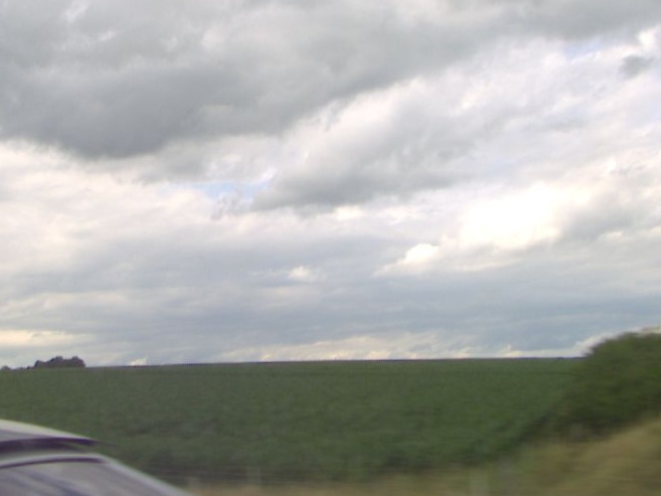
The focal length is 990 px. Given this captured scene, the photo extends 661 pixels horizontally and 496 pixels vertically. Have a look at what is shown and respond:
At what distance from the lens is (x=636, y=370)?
4110cm

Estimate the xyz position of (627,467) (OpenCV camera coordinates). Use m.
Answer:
(6.76, 4.98, 24.04)

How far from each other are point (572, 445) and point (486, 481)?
567 inches

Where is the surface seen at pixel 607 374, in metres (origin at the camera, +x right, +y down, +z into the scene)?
(10.92, 5.07, 42.17)

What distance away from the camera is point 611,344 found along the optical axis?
50.2 meters

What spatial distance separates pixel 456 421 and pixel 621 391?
6.21 m

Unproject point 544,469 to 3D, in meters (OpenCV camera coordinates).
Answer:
(5.67, 5.81, 27.55)

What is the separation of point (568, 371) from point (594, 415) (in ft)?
26.1

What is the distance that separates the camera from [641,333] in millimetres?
47792

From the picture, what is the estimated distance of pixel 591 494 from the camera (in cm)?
2350

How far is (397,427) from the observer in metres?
40.2

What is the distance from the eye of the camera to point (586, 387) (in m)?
40.1

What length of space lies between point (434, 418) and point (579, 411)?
815cm

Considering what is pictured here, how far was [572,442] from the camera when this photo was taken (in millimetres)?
38714

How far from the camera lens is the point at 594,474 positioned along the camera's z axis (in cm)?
2768

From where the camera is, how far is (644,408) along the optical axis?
38.5 m
